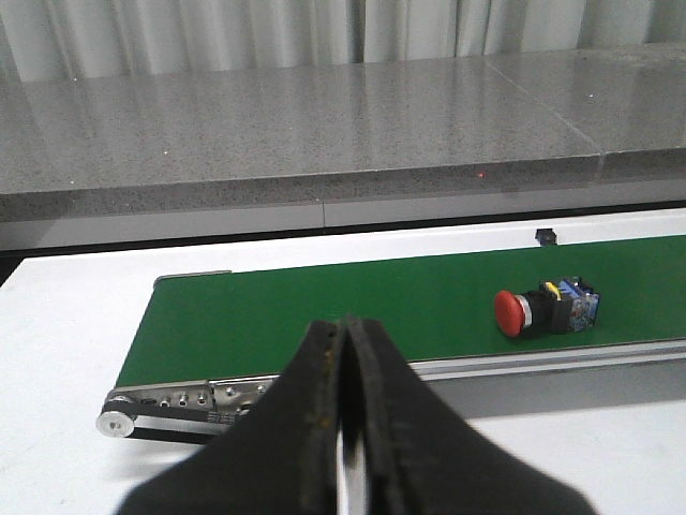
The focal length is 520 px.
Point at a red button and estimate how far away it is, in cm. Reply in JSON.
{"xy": [508, 308], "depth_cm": 43.5}
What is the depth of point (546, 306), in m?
0.429
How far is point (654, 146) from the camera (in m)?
0.699
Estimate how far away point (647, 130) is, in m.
0.754
